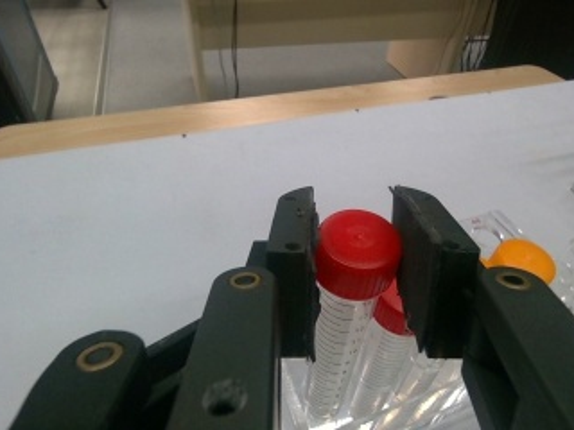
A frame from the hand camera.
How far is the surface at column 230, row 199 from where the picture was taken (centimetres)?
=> 33.4
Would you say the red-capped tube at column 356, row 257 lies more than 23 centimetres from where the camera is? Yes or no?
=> no
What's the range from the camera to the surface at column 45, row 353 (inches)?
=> 9.1
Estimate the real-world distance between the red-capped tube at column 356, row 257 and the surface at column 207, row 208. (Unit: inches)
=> 9.5
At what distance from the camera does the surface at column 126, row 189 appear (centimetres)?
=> 34.0
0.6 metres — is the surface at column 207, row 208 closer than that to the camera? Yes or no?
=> yes
